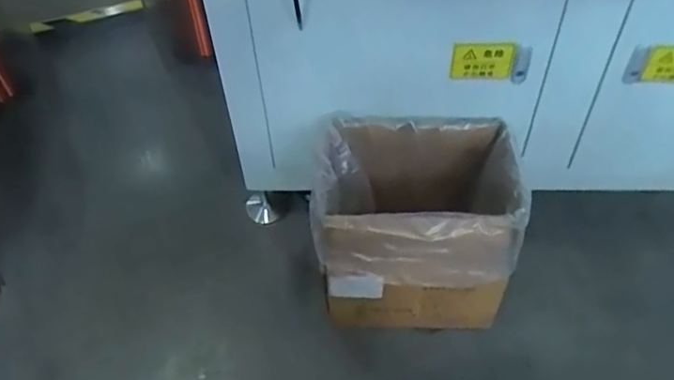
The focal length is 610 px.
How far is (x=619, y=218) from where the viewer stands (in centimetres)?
134.8

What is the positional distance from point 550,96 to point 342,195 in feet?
1.42

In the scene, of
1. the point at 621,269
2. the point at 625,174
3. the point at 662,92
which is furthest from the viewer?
the point at 621,269

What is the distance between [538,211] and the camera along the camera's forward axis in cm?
136.7

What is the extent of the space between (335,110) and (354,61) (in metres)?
0.13

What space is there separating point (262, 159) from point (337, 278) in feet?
1.17

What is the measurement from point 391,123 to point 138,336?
78.3 centimetres

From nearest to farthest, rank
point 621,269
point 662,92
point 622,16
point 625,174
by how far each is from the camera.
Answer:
1. point 622,16
2. point 662,92
3. point 625,174
4. point 621,269

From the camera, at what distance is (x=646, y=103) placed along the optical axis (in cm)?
111.4

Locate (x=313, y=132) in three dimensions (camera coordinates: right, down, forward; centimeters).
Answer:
(-4.9, -11.8, 124.8)

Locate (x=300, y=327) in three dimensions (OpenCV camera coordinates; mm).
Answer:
(-84, 322, 1419)

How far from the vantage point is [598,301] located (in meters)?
1.43

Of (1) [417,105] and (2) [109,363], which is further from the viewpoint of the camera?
(2) [109,363]

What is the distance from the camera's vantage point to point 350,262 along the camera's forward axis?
105.5cm

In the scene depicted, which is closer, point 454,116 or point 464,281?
point 464,281

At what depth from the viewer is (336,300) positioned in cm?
114.4

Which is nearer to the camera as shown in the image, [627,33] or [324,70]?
[627,33]

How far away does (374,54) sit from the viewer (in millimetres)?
1103

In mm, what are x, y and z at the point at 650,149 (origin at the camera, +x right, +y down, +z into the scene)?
(624, -81, 1199)

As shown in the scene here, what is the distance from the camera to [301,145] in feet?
4.17

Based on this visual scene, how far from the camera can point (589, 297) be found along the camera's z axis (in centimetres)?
143.5

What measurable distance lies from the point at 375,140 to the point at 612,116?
0.45 m

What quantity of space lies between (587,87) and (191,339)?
1030mm
